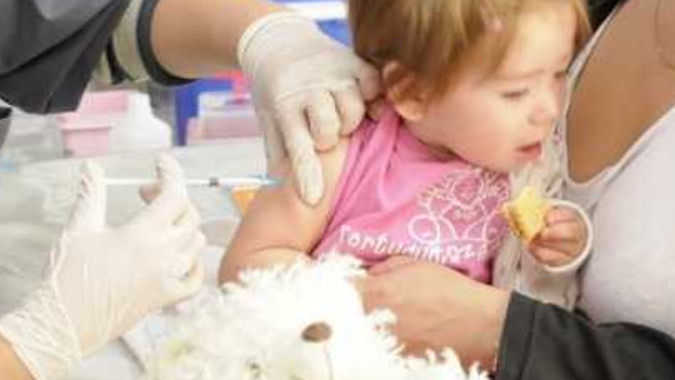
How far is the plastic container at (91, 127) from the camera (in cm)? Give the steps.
Endpoints: (56, 117), (125, 116)
Physical size ≈ 11.3 cm
Size in the image = √((125 − 56)² + (117 − 116)²) = 69 px
Focal length ≈ 1560 px
Distance = focal length × physical size ÷ size in the image = 1560 × 11.3 ÷ 69 = 255.5 cm
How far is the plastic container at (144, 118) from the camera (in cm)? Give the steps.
Endpoints: (111, 131), (172, 131)
Physical size ≈ 10.0 cm
Size in the image = 172 − 111 = 61 px
Distance = focal length × physical size ÷ size in the image = 1560 × 10.0 ÷ 61 = 255.7 cm
